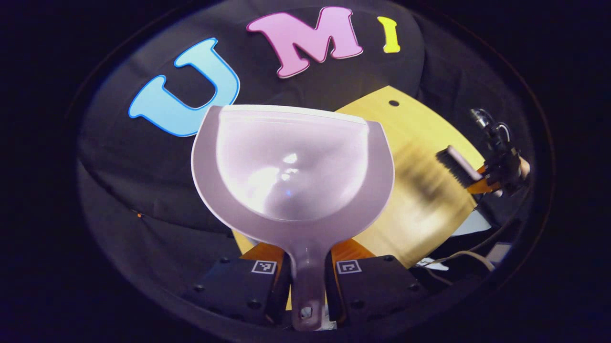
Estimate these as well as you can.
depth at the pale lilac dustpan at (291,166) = 0.168 metres
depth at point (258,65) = 0.328 metres
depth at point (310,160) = 0.170 metres
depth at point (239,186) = 0.149 metres
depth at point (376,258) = 0.074 metres
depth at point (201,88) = 0.300 metres
